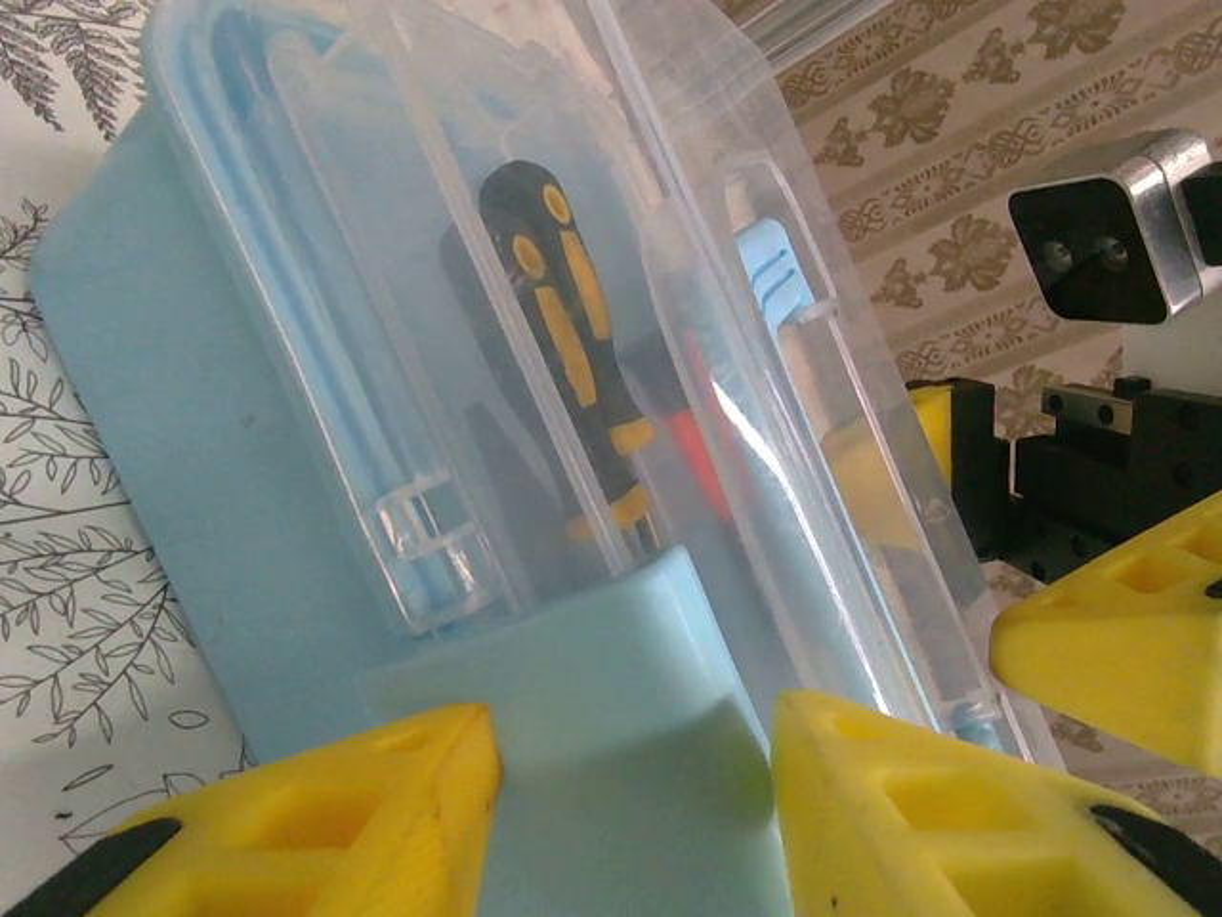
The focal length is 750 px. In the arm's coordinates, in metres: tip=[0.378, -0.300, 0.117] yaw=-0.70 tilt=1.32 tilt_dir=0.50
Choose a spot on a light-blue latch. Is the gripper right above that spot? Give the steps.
Light-blue latch: at (592, 746)
Spot straight below the gripper: (631, 731)
Offset right in the picture ≈ -0.003 m
Offset up in the picture ≈ -0.003 m
Picture right, in the arm's axes = (cos(yaw), sin(yaw)) = (cos(-0.70), sin(-0.70)) = (0.765, -0.644)
Picture up, in the arm's axes = (-sin(yaw), cos(yaw)) = (0.644, 0.765)
Move = offset right × picture right + offset up × picture up = -0.003 × (0.765, -0.644) + (-0.003) × (0.644, 0.765) = (-0.004, 0.000) m
Target = tip + move = (0.378, -0.300) + (-0.004, 0.000) = (0.374, -0.300) m
Length of the move = √((-0.004)² + 0.000²) = 0.004 m
Lined up (within 0.02 m)? 0.004 < 0.02, so yes
